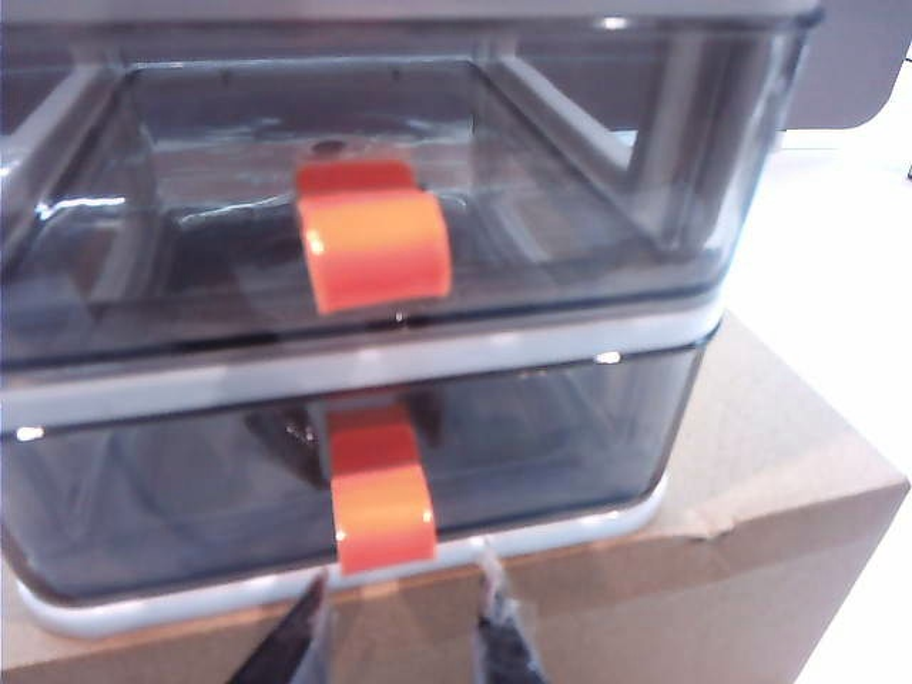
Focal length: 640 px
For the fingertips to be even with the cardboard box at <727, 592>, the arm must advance 0.047 m.
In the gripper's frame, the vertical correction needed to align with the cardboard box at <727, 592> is 0.053 m down.
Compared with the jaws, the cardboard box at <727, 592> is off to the right.
